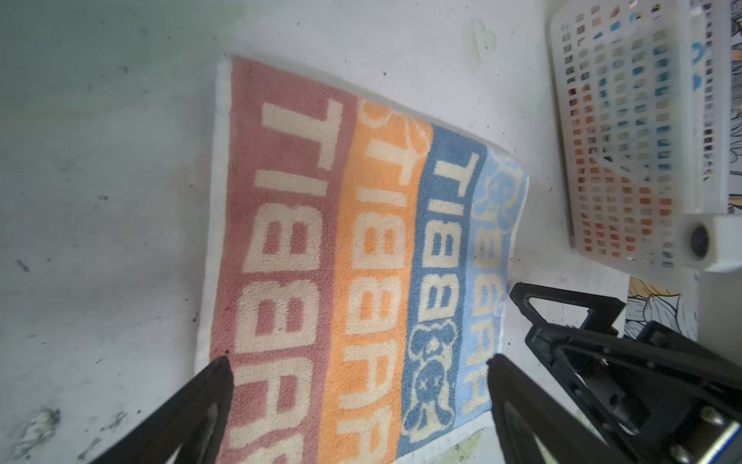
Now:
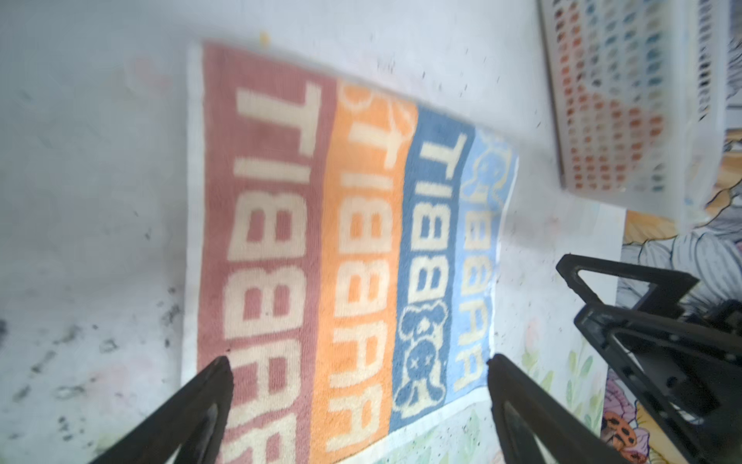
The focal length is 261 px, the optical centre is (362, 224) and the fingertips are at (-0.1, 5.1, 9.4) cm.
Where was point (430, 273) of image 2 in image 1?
[441, 291]
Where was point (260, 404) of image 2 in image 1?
[268, 422]
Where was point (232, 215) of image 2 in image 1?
[251, 227]
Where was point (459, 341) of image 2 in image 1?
[467, 362]
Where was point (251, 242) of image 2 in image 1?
[267, 254]
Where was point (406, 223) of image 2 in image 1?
[418, 240]
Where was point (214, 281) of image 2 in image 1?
[229, 293]
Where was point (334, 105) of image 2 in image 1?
[353, 121]
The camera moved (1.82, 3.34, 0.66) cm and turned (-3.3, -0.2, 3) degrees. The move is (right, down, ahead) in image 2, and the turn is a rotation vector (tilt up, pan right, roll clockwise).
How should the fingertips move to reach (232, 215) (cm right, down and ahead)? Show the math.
In image 1: (251, 227)
Lens distortion: small, but non-square pixels can throw off triangulation
Depth ~ 14.0 cm
Right of the camera = (x - centre x) * depth / focal length = (232 - 362) * 14.0 / 261 = -7.0 cm
Down from the camera = (y - centre y) * depth / focal length = (215 - 224) * 14.0 / 261 = -0.5 cm
Offset = (right, down, depth) - fingertips = (-7.0, -0.5, 14.0) - (-0.1, 5.1, 9.4) = (-6.9, -5.6, 4.6) cm
Between the fingers? no
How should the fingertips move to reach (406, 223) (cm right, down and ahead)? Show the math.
In image 1: (418, 240)
Lens distortion: small, but non-square pixels can throw off triangulation
Depth ~ 20.2 cm
Right of the camera = (x - centre x) * depth / focal length = (406 - 362) * 20.2 / 261 = 3.4 cm
Down from the camera = (y - centre y) * depth / focal length = (223 - 224) * 20.2 / 261 = -0.1 cm
Offset = (right, down, depth) - fingertips = (3.4, -0.1, 20.2) - (-0.1, 5.1, 9.4) = (3.5, -5.2, 10.8) cm
Between the fingers? no
